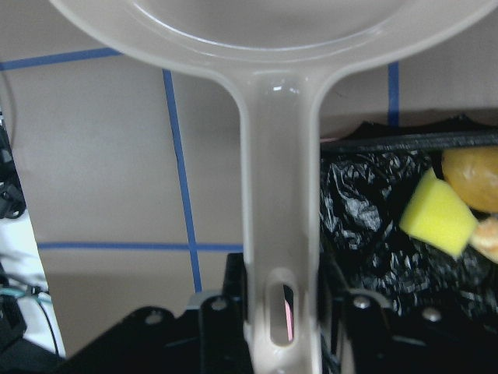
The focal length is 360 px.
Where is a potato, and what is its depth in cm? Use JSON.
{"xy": [469, 167], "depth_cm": 32.2}
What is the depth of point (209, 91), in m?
0.401
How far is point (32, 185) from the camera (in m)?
0.483
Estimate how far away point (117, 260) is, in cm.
48.6
